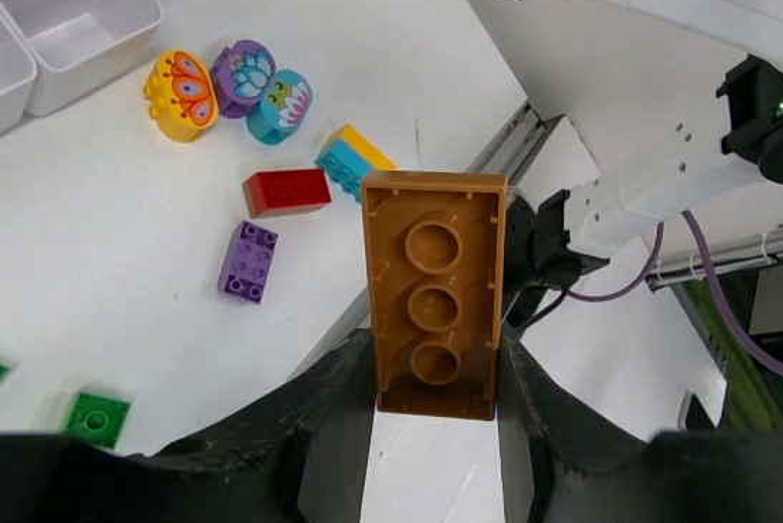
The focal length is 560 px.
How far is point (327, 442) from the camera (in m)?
0.090
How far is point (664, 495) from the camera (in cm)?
3.7
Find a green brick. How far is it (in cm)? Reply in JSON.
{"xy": [96, 419], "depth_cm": 36.1}
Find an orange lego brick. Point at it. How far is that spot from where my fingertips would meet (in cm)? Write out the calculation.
Where the fingertips would meet: at (435, 347), depth ≈ 14.9 cm
Orange lego brick: at (434, 228), depth ≈ 13.0 cm
Ahead = object depth − fingertip depth = 13.0 − 14.9 = -1.9 cm
Right of the fingertips ≈ 0.1 cm
Down from the fingertips ≈ -3.0 cm
Straight-line distance = √(ahead² + right² + down²) = √((-1.9)² + 0.1² + (-3.0)²) = 3.6 cm
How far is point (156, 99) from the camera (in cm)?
41.7
